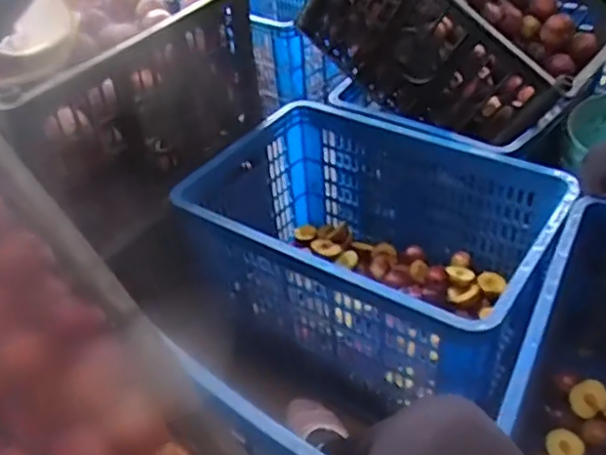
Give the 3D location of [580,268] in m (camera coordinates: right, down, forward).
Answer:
(0.435, 0.064, 1.010)

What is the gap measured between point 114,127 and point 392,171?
53.7 cm

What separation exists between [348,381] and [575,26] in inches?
30.73

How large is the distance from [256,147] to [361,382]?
0.466m

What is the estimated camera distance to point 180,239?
1041 millimetres

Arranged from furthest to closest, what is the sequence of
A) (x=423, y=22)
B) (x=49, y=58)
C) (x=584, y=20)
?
1. (x=584, y=20)
2. (x=423, y=22)
3. (x=49, y=58)

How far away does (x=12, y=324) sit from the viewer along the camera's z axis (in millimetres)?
611

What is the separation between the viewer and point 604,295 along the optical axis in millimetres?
1026

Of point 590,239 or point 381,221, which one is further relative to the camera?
point 381,221

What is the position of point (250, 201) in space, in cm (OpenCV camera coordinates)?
(-9.8, -4.8, 119.5)

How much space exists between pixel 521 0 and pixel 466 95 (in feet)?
0.762

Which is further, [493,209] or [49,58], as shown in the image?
[493,209]

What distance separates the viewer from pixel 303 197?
1345 mm

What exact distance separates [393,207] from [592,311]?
0.401m

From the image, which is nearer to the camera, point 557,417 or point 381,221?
point 557,417

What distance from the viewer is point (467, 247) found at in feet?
3.886

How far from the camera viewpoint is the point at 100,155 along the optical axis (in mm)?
883

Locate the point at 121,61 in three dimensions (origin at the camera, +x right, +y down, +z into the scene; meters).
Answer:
(-0.245, -0.224, 0.862)

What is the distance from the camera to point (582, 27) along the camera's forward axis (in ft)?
3.999

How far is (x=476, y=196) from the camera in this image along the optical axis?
3.639 ft

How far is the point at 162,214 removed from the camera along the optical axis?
3.331ft

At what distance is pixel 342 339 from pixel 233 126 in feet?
1.367

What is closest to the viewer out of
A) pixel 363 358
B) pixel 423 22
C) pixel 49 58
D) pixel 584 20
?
pixel 49 58
